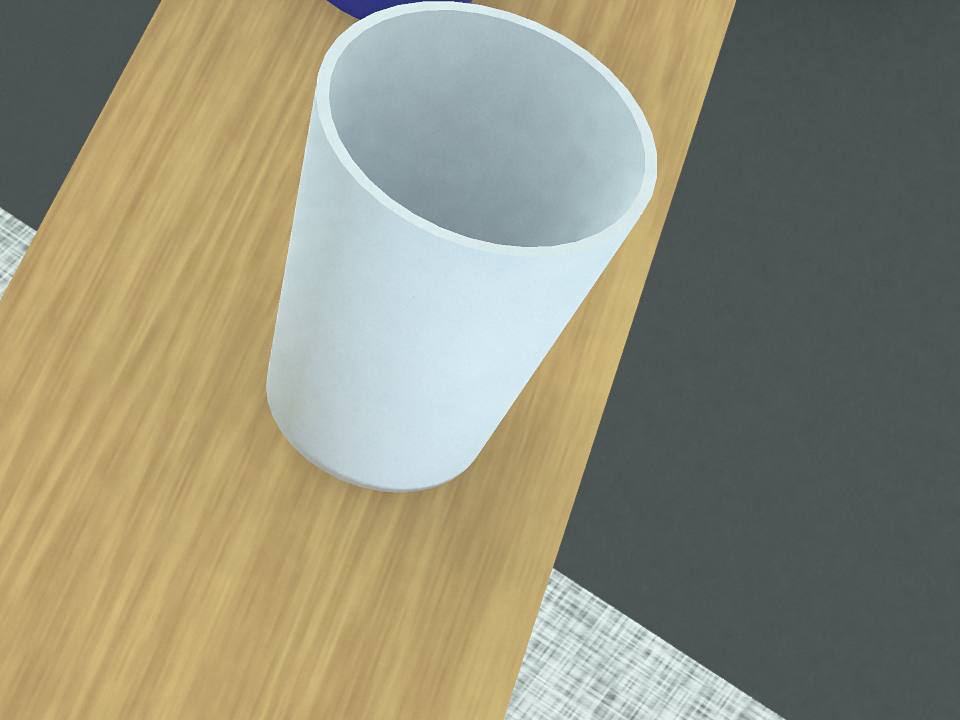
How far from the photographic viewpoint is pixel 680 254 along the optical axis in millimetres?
2804

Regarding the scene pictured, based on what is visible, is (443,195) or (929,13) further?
(929,13)

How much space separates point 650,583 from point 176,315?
69.15 inches

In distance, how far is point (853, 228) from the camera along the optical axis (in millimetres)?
2892

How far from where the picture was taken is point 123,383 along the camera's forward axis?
0.79 metres

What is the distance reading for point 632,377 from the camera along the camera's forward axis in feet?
8.82

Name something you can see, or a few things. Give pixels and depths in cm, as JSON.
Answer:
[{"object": "cup", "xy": [414, 295], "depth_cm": 72.6}]

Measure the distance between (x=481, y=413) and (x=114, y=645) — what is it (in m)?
0.10

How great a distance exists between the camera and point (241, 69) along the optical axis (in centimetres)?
87.6

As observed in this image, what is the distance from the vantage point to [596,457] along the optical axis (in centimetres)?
261.6

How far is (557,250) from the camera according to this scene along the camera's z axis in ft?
2.35

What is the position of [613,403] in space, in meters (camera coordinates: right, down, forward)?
(0.111, 0.036, 2.661)

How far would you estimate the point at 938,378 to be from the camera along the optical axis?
9.166ft

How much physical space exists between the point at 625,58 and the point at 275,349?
0.19 m

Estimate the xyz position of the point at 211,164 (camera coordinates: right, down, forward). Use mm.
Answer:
(-71, -52, 848)

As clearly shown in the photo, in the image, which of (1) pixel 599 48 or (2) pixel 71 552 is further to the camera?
(1) pixel 599 48

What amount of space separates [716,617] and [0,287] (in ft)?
3.88

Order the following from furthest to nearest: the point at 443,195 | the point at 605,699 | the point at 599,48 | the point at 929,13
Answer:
the point at 929,13, the point at 605,699, the point at 599,48, the point at 443,195
